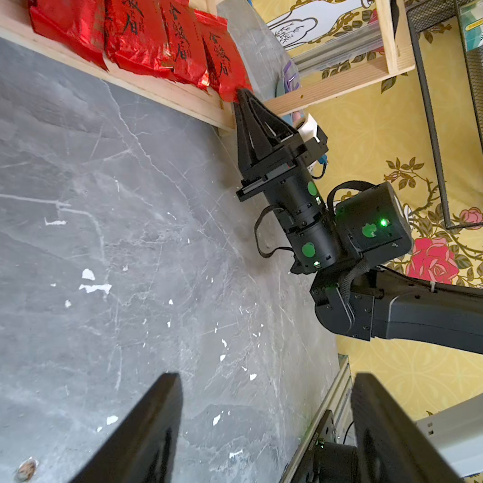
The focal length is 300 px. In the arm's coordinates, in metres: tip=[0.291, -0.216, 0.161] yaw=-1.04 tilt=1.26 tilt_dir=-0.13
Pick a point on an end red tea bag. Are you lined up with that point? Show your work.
End red tea bag: pixel (138, 47)
Where the gripper would land if lowered straight down: (3, 373)
Gap right in the image ≈ 0.009 m
Gap up in the image ≈ 0.207 m
Image right, in the arm's axes = (cos(yaw), sin(yaw)) = (cos(-1.04), sin(-1.04)) = (0.506, -0.862)
Image up, in the arm's axes = (-sin(yaw), cos(yaw)) = (0.862, 0.506)
Move = gap right * image right + gap up * image up = 0.009 * (0.506, -0.862) + 0.207 * (0.862, 0.506) = (0.183, 0.097) m
Goal = tip + move = (0.291, -0.216) + (0.183, 0.097) = (0.474, -0.119) m
Length of the move = sqrt(0.183^2 + 0.097^2) = 0.207 m
Lined up (within 0.02 m)? 0.207 >= 0.02, so no
